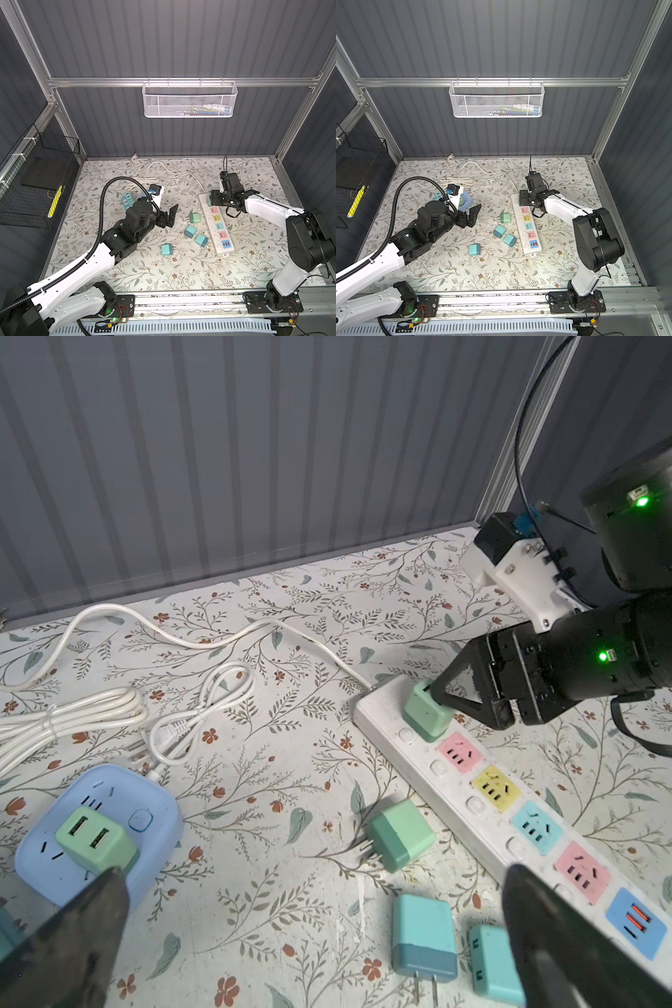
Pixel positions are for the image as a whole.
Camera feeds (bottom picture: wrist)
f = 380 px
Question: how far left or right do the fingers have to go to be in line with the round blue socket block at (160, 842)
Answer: My estimate is 4.6 in to the left.

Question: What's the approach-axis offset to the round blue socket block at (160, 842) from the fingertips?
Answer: The round blue socket block at (160, 842): 5.8 in.

